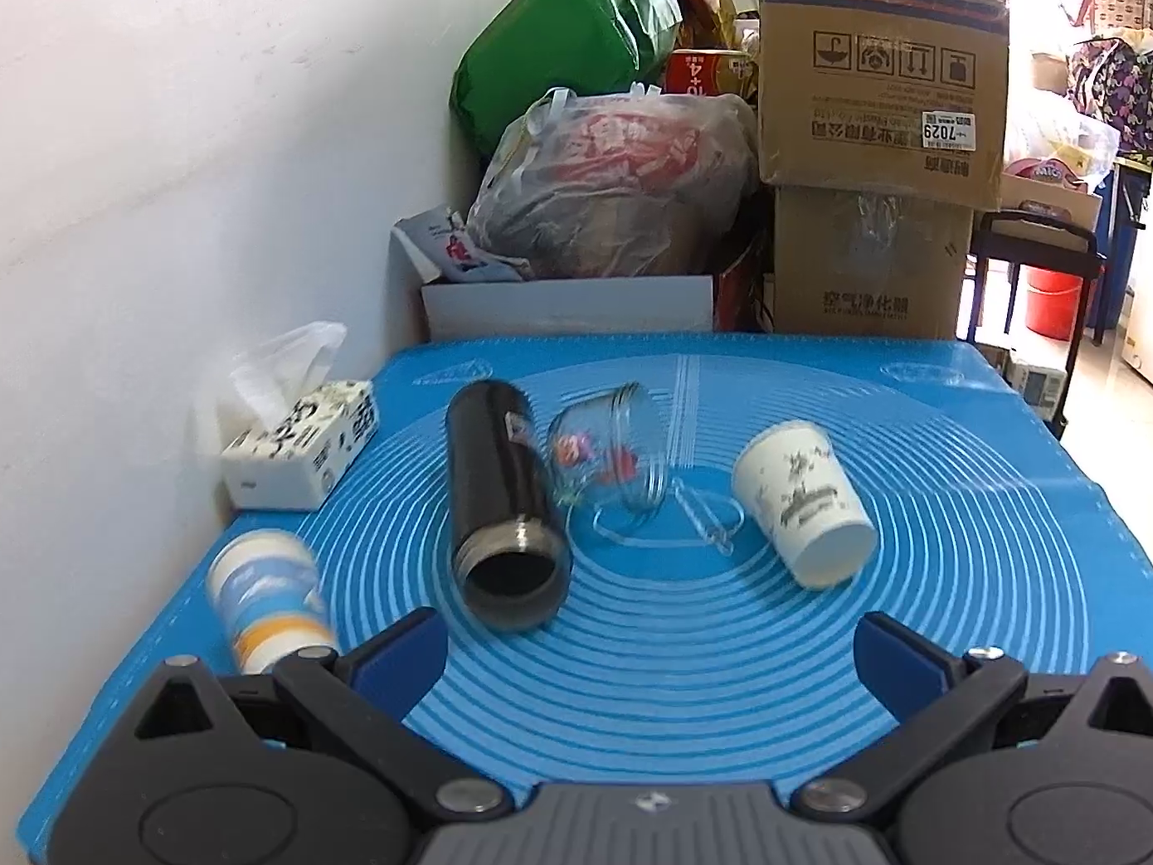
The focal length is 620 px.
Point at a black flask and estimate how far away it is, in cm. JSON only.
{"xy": [503, 507], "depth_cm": 31.1}
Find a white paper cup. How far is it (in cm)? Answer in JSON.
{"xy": [802, 502], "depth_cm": 32.1}
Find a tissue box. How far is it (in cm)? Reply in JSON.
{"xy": [308, 444], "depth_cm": 40.0}
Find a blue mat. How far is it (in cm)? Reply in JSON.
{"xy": [694, 673], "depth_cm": 29.1}
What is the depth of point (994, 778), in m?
0.056
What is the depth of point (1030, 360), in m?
0.735
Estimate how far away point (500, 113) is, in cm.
73.7
